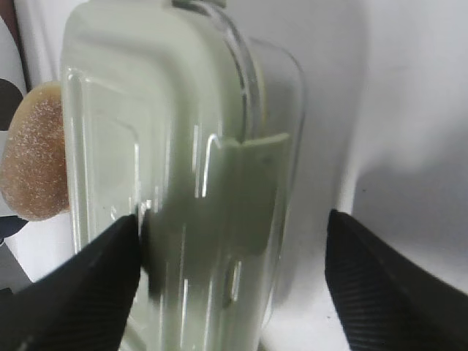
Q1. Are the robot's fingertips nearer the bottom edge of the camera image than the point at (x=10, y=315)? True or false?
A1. False

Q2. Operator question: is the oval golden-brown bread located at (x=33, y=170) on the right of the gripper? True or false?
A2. False

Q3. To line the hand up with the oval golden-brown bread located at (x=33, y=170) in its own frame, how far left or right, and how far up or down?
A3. 12.8 cm to the left and 3.0 cm down

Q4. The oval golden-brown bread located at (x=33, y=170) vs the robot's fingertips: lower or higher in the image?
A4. Higher

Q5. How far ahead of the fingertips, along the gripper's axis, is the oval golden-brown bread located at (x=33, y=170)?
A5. 11.8 cm

